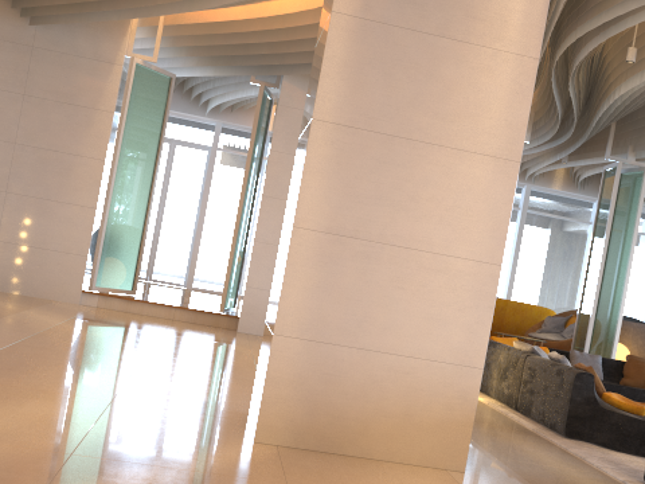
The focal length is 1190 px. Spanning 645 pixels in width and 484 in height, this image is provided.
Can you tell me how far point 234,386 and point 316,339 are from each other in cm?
286

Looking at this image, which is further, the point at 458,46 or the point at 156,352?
the point at 156,352

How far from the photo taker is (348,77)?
695cm

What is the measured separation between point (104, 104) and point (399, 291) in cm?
1042

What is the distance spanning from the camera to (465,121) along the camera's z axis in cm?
700

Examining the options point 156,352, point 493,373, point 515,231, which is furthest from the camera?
point 515,231

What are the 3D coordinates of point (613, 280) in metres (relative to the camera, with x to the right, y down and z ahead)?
(4.39, 0.57, 17.69)

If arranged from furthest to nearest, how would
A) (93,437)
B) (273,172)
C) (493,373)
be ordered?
(273,172) → (493,373) → (93,437)

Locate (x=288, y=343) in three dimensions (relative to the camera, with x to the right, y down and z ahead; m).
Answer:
(-0.19, 0.58, 6.91)

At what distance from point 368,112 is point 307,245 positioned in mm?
847

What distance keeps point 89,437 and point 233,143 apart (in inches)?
716

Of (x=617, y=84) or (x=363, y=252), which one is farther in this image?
(x=617, y=84)

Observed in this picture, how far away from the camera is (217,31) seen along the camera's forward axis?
636 inches

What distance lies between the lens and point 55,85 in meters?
16.6

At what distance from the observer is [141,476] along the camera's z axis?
17.7 feet

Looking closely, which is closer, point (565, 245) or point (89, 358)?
point (89, 358)

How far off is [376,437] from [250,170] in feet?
34.1

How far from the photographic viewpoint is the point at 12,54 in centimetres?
1654

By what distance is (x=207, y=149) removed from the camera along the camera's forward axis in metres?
24.1

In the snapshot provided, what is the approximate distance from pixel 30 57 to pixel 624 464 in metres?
10.8

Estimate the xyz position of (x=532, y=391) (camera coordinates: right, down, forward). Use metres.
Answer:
(1.92, 1.38, 10.79)

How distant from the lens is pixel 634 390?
1333 cm

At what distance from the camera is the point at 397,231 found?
6.97 metres
